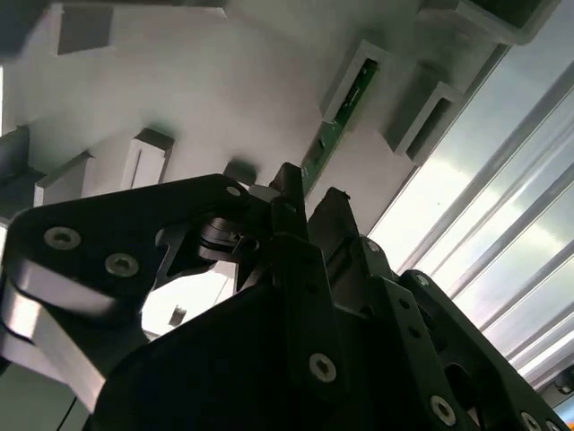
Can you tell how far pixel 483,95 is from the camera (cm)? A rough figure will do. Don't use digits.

Seventeen centimetres.

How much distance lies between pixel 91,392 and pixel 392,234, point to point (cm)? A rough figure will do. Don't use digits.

Nineteen centimetres.

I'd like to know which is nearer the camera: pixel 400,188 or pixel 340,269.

Pixel 340,269.

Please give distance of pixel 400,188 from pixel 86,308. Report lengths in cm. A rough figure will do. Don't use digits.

Seventeen centimetres.

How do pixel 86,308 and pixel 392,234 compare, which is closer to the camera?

Pixel 86,308.

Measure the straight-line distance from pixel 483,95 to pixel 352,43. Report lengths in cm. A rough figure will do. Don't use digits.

Seven centimetres.

